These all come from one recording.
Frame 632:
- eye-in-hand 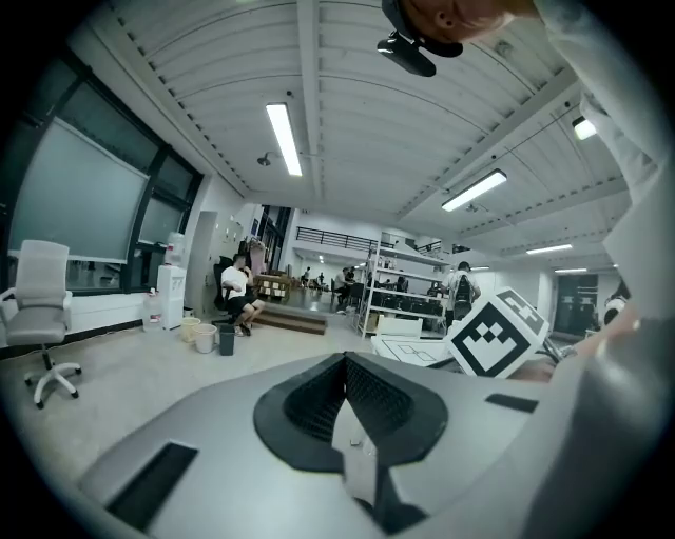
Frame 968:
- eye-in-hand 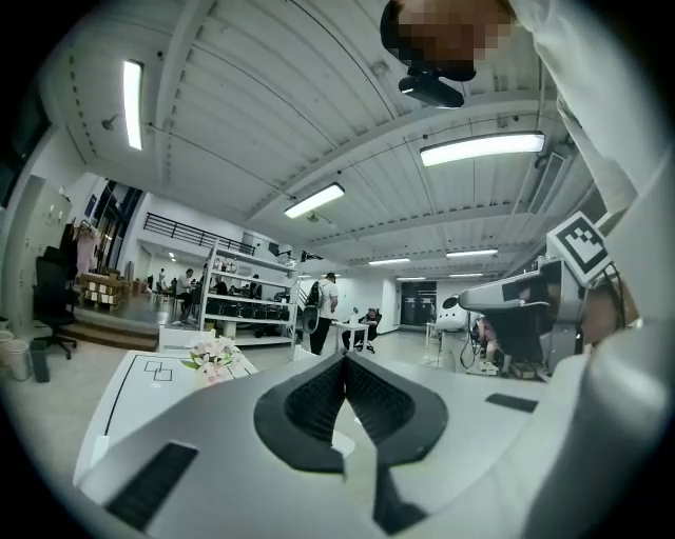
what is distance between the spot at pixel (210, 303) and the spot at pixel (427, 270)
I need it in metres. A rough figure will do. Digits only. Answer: 6.2
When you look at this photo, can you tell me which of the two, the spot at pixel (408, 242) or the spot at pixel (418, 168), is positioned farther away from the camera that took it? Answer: spot at pixel (408, 242)
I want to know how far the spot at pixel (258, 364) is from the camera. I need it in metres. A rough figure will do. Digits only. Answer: 2.2
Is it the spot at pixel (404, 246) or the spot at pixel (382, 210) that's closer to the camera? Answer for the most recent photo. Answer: spot at pixel (382, 210)
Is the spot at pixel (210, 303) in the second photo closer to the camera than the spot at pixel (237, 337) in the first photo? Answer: Nope.
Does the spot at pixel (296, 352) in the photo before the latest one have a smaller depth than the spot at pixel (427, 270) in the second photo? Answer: Yep.
